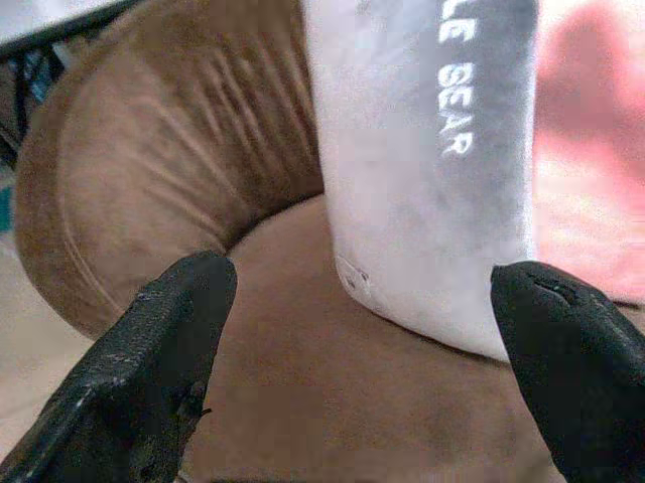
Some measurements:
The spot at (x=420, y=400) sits 0.465 m from the camera.
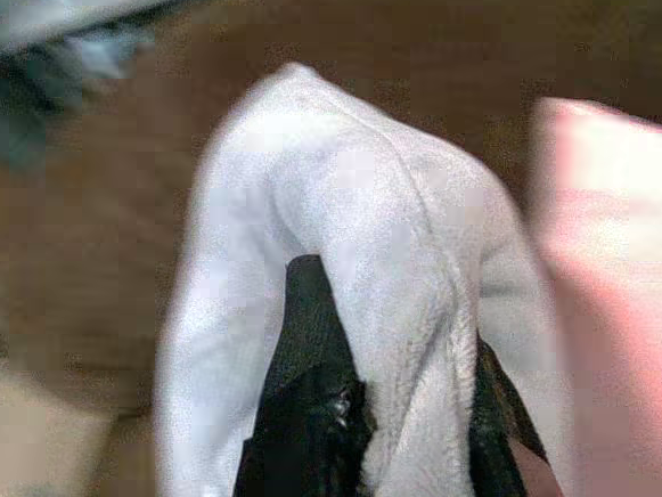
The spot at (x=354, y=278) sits 0.065 m from the camera.
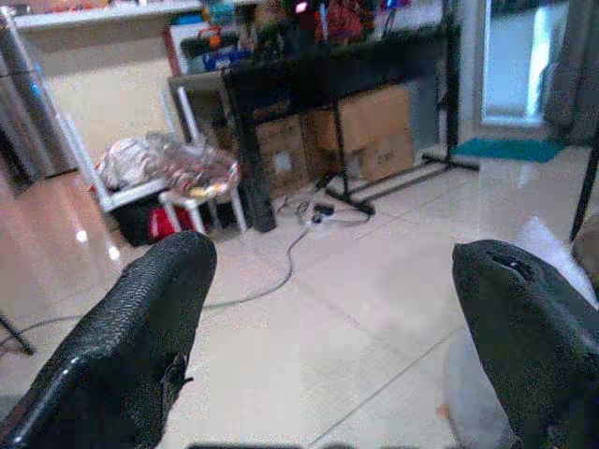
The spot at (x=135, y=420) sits 0.065 m from the camera.
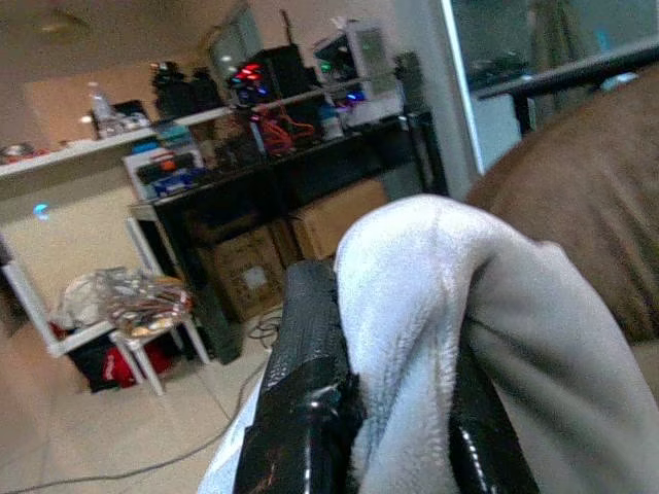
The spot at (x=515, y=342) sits 0.084 m from the camera.
